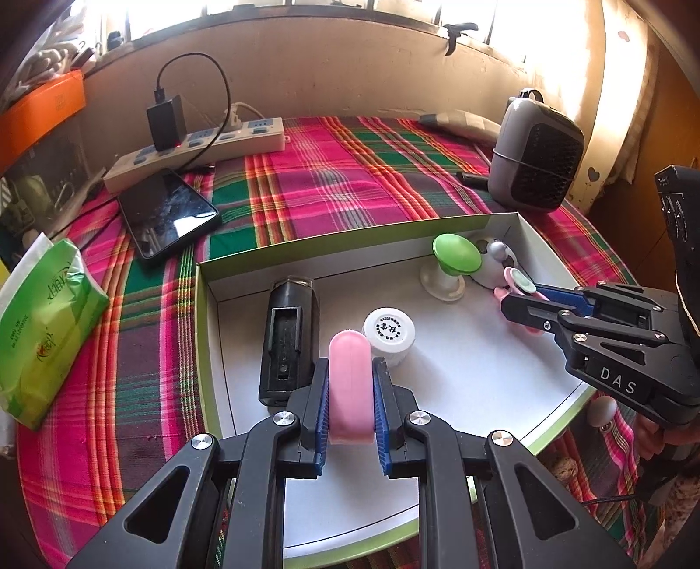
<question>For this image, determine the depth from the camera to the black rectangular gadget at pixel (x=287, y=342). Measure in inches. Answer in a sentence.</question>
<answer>The depth of the black rectangular gadget at pixel (x=287, y=342) is 4.8 inches.</answer>
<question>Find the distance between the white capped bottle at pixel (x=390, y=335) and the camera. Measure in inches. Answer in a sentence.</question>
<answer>The white capped bottle at pixel (x=390, y=335) is at a depth of 5.1 inches.</answer>
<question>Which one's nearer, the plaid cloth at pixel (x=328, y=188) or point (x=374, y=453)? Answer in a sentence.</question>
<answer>Of the plaid cloth at pixel (x=328, y=188) and point (x=374, y=453), nearest the camera position is point (x=374, y=453).</answer>
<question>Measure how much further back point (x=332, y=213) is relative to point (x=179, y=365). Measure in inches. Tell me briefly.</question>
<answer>The range offset of point (x=332, y=213) beyond point (x=179, y=365) is 3.3 inches.</answer>
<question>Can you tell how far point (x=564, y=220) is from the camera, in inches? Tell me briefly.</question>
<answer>The camera is separated from point (x=564, y=220) by 11.1 inches.</answer>
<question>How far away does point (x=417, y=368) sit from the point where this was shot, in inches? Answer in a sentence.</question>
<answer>Relative to the camera, point (x=417, y=368) sits at a depth of 5.5 inches.</answer>
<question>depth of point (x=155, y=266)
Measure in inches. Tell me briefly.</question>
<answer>Looking through the camera, point (x=155, y=266) is about 6.5 inches away.</answer>
